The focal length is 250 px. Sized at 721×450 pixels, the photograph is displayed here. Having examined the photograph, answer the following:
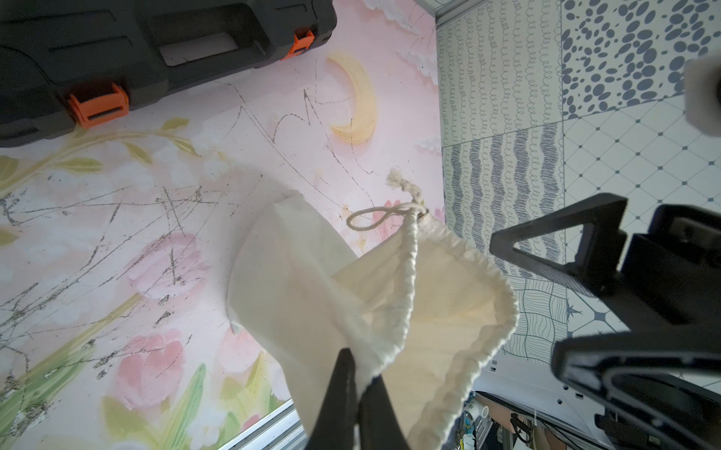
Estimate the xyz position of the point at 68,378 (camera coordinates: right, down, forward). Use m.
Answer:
(-0.260, 0.136, 0.228)

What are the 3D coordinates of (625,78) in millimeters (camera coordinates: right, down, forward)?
(533, -260, 498)

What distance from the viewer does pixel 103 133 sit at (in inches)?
9.56

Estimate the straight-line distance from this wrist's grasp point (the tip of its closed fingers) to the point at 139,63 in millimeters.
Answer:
263

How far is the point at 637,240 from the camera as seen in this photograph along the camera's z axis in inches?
6.49

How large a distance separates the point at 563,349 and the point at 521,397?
377 mm

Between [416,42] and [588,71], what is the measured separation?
14.74 inches

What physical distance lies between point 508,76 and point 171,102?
73.0 centimetres

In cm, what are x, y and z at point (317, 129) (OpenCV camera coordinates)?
(-6.3, -13.9, 41.7)

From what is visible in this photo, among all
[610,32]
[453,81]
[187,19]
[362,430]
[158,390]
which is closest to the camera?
[362,430]

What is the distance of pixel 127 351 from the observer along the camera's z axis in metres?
0.26

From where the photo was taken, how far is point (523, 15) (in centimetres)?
60.8

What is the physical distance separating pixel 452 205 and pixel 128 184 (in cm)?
75.4

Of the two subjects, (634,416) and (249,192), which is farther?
(249,192)

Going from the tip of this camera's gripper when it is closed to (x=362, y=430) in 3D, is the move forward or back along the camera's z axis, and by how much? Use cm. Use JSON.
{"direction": "back", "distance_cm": 3.0}

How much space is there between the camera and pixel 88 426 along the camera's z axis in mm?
237

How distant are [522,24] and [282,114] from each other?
0.64m

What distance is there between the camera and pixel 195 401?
0.974 feet

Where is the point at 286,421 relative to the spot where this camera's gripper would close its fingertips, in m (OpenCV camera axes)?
(-0.104, 0.235, 0.284)

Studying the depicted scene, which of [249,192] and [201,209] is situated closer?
[201,209]

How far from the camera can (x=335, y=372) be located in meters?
0.08

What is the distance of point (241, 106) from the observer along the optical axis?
1.090 ft

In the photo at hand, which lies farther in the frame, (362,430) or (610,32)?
(610,32)

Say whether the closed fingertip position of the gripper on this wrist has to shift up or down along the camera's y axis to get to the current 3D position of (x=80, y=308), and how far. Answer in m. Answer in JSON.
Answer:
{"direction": "down", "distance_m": 0.028}

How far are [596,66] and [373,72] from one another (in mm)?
469

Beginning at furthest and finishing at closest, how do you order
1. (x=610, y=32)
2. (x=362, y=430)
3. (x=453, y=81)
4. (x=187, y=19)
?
(x=453, y=81), (x=610, y=32), (x=187, y=19), (x=362, y=430)

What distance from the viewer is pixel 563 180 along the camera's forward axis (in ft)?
1.92
